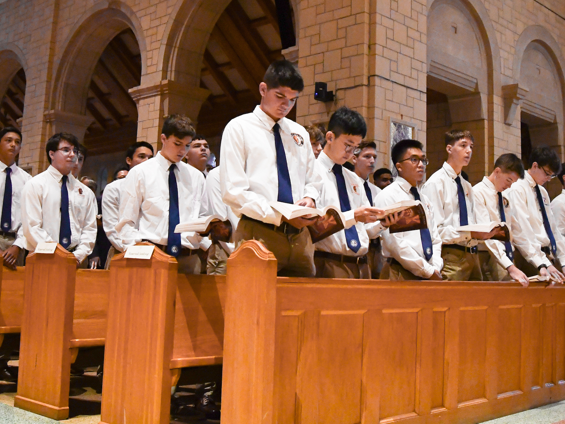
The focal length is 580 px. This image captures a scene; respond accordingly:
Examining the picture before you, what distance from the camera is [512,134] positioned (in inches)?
325

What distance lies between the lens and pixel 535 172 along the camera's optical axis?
4532 mm

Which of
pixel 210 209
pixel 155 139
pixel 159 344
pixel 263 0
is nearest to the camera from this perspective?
pixel 159 344

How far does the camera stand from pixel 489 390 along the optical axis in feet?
9.92

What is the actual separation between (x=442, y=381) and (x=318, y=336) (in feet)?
2.97

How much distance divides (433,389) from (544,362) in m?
1.15

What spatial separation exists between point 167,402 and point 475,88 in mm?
6964

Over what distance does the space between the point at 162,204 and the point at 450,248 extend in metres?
1.78

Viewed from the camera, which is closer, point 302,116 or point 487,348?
point 487,348

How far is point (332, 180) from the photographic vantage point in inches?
120

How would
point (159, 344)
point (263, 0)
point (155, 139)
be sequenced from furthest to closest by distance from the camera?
point (263, 0), point (155, 139), point (159, 344)

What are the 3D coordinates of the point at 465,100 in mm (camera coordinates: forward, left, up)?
(8127, -2566, 1565)

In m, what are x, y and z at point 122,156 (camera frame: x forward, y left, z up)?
(15.97, 4.40, 1.52)

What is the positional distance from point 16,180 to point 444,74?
5.29 m

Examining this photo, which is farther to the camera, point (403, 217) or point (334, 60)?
point (334, 60)

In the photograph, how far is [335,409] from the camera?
7.34 feet

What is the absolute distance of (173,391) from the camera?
314 centimetres

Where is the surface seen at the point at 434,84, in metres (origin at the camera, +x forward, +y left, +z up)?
(7.69, -2.02, 1.69)

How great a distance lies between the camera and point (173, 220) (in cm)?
317

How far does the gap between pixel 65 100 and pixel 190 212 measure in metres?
7.65

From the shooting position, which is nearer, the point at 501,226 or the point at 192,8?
the point at 501,226

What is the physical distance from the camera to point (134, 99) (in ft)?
28.0

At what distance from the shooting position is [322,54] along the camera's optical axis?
6273mm
